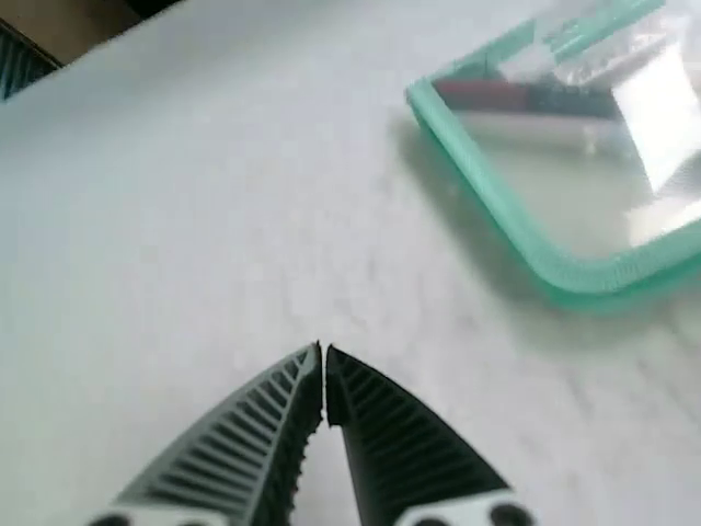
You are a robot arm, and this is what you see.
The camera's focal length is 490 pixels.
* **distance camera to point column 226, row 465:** 0.09 m
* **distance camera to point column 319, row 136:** 0.26 m
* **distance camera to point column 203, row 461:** 0.09 m
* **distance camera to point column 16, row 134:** 0.39 m
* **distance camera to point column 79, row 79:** 0.39 m
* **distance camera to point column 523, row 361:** 0.17 m
